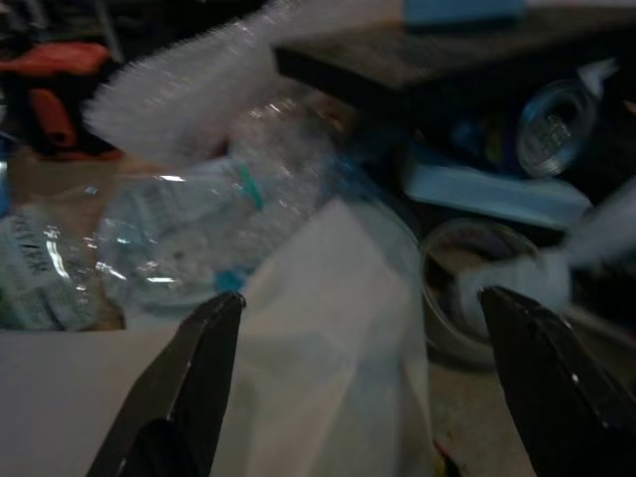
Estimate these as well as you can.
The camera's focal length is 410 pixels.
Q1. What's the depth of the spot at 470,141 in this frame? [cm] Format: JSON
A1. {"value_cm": 24.0}

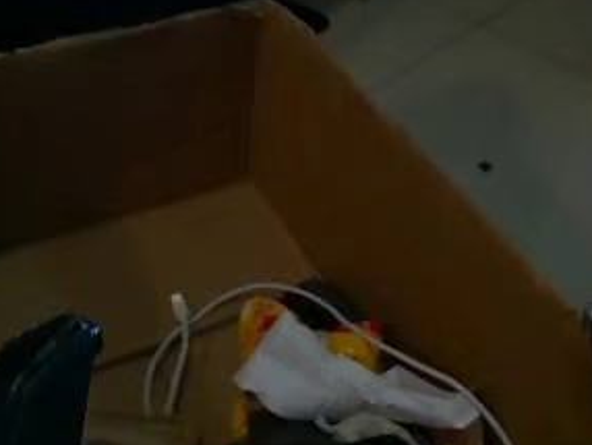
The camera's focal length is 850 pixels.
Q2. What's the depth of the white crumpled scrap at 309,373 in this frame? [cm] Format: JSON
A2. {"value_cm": 48.9}

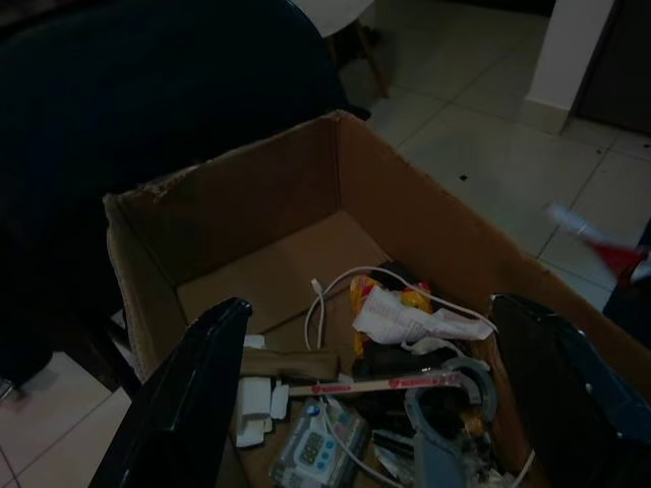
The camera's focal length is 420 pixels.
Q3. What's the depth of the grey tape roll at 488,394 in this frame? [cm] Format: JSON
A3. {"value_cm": 38.9}

